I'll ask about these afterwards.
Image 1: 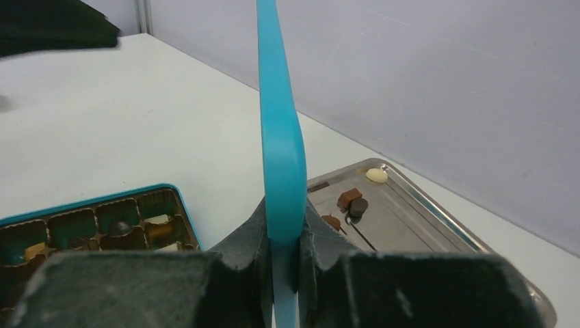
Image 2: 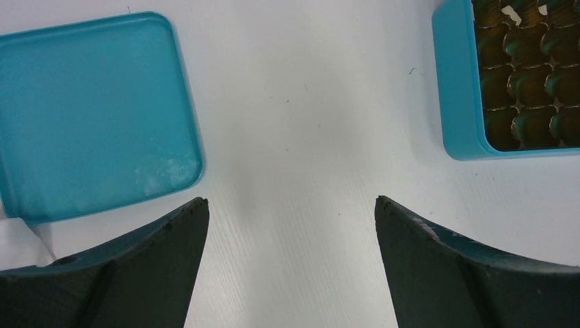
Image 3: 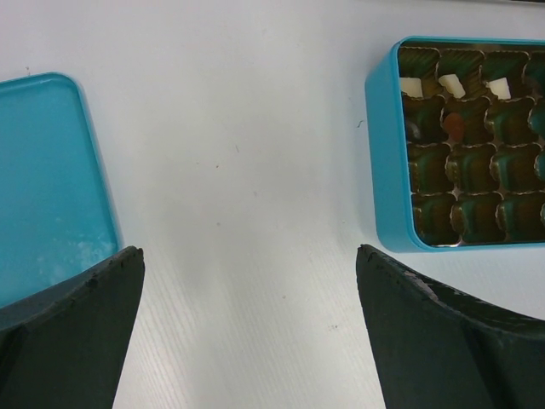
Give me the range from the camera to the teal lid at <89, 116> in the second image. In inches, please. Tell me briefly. That's 11.6 inches.
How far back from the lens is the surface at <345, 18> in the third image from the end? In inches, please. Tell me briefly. The depth is 21.8 inches.
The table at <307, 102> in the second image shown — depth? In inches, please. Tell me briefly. I'd estimate 12.5 inches.
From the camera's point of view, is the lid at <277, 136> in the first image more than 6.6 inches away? No.
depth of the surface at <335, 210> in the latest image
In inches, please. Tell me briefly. It's 13.6 inches away.
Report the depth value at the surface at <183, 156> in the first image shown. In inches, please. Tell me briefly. It's roughly 19.2 inches from the lens.
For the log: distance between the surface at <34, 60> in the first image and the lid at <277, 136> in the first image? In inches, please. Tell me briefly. Around 30.7 inches, point to point.
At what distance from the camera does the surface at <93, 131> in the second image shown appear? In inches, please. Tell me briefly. Roughly 11.6 inches from the viewpoint.
